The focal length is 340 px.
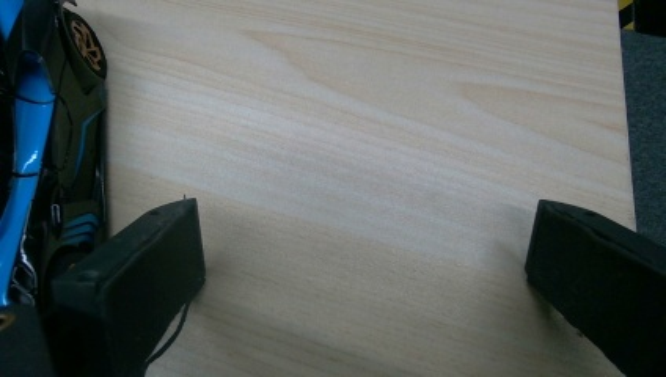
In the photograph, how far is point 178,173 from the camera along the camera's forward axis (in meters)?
0.113

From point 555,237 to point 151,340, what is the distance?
8.6 centimetres

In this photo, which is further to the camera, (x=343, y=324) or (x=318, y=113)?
(x=318, y=113)

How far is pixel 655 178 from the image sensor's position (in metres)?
0.811

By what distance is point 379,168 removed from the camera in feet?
0.370

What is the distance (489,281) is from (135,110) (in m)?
0.132

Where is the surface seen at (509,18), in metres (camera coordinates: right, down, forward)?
(0.074, -0.071, 0.142)

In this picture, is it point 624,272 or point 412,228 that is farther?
point 412,228

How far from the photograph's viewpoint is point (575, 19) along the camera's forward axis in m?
0.141

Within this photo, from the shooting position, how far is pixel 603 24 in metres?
0.140

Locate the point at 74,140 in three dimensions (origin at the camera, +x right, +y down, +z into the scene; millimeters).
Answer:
(-75, -14, 98)

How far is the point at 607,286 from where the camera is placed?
0.212 feet

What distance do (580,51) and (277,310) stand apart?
0.149 meters

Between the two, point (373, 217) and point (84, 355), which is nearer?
point (84, 355)

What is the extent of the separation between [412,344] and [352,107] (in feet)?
0.260

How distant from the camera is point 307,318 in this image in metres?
0.094

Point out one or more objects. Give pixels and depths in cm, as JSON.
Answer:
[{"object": "car", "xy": [40, 157], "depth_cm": 8.6}]

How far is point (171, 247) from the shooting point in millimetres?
69
